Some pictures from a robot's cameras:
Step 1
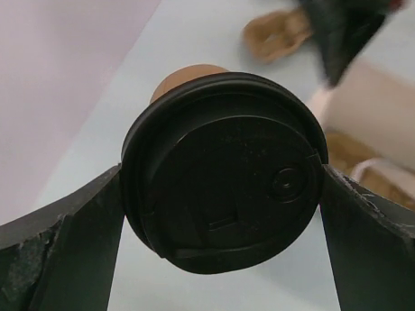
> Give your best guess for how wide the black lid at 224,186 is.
That'd be about 3.0 inches.
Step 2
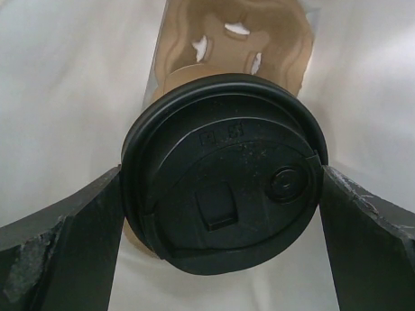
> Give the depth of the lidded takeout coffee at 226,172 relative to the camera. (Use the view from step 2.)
About 4.9 inches.
